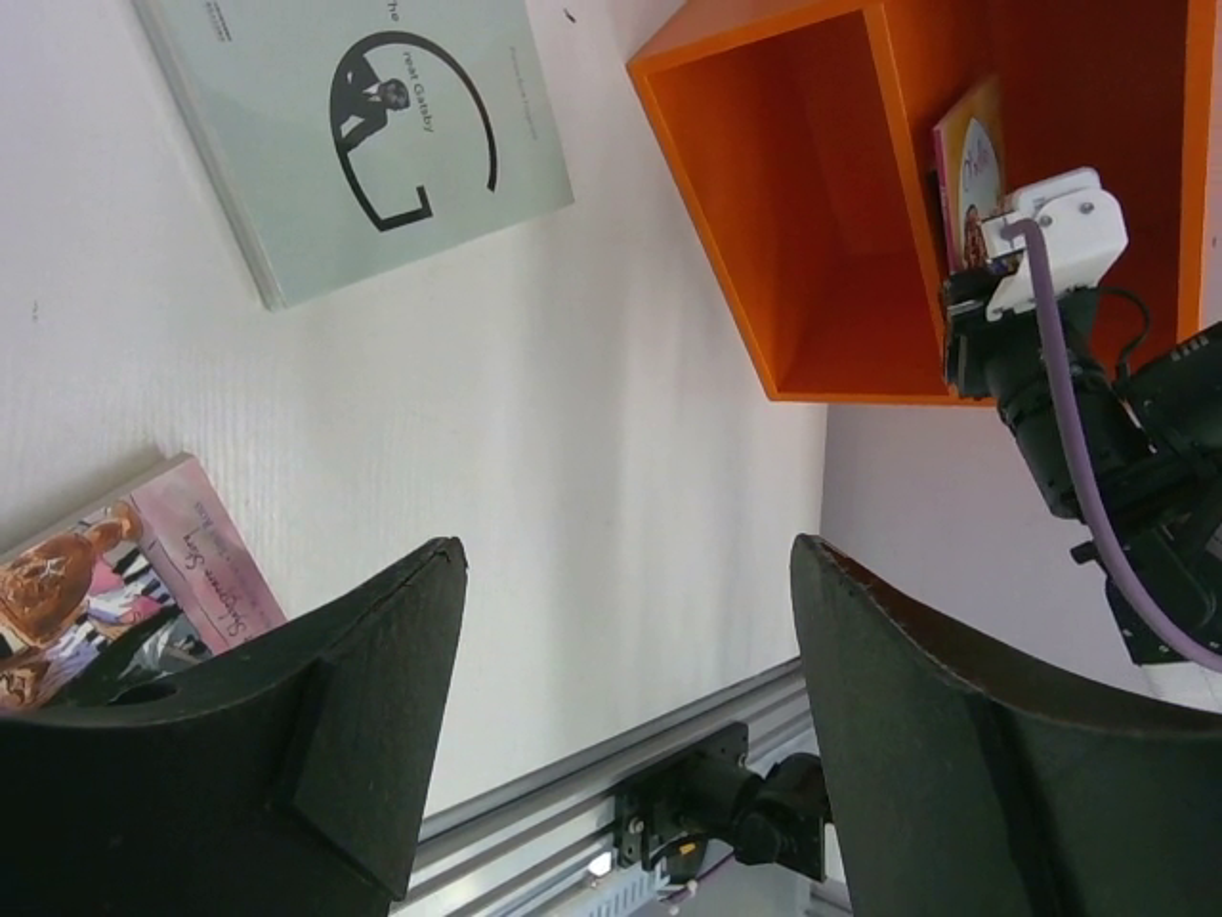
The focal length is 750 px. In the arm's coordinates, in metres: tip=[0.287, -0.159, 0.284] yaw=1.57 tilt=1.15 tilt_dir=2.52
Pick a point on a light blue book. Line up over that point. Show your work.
Light blue book: pixel (375, 134)
Going straight down, the gripper lands at: (155, 498)
Offset right in the picture: about 0.103 m
Offset up in the picture: about 0.177 m
Picture right, in the arm's axes = (cos(yaw), sin(yaw)) = (cos(1.57), sin(1.57)) = (0.001, 1.000)
Picture up, in the arm's axes = (-sin(yaw), cos(yaw)) = (-1.000, 0.001)
Move = offset right * picture right + offset up * picture up = 0.103 * (0.001, 1.000) + 0.177 * (-1.000, 0.001) = (-0.177, 0.103) m
New position = tip + move = (0.287, -0.159) + (-0.177, 0.103) = (0.110, -0.056) m
Length of the move = sqrt((-0.177)^2 + 0.103^2) = 0.205 m
Already lined up (within 0.02 m)? 0.205 >= 0.02, so no
